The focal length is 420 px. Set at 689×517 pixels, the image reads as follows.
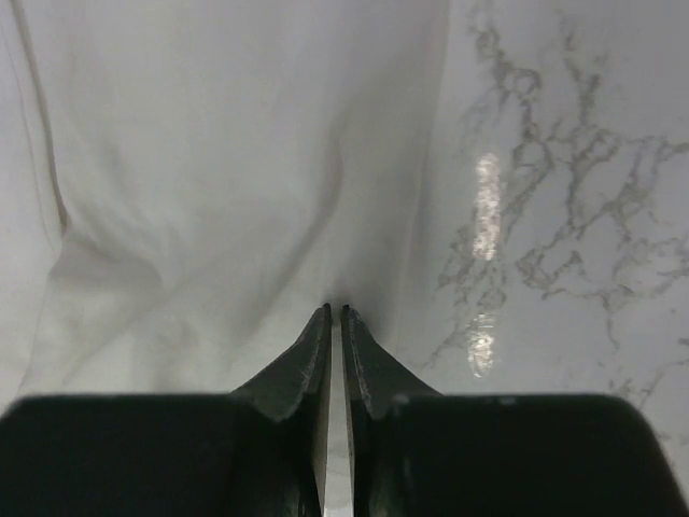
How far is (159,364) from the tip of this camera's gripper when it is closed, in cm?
7.5

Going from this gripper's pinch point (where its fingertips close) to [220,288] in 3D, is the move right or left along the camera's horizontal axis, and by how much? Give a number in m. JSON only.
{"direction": "left", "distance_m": 0.043}

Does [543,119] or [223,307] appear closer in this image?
[543,119]

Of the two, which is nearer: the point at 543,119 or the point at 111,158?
the point at 543,119

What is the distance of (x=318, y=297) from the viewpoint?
0.498ft

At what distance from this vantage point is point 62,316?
0.166 m

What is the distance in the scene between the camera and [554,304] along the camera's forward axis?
0.141m

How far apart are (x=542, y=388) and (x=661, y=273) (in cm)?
5.4

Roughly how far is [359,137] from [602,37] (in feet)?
0.241

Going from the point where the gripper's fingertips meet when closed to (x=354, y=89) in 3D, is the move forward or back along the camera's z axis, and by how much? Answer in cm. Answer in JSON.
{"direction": "back", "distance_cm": 2.1}

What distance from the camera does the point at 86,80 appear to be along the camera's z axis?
0.137 meters

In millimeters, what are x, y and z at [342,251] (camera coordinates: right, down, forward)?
(0, -3, 145)

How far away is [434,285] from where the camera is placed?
145 mm

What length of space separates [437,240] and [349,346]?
0.171ft

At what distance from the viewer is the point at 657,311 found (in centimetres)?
13.6

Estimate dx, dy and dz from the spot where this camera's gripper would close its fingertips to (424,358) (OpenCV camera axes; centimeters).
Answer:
(3.2, 1.5, 0.4)

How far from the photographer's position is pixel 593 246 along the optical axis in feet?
0.437

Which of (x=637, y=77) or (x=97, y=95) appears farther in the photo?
(x=97, y=95)

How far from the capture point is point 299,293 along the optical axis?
5.99 inches

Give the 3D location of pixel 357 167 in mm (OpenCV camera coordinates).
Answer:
(5, -30, 136)

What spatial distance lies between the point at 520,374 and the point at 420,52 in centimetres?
11.3

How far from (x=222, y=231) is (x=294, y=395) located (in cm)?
8.6

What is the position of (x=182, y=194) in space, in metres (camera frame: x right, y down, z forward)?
(-0.056, -0.023, 0.146)

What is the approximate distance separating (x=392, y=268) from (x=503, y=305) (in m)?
0.040

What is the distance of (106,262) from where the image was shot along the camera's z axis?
0.518ft
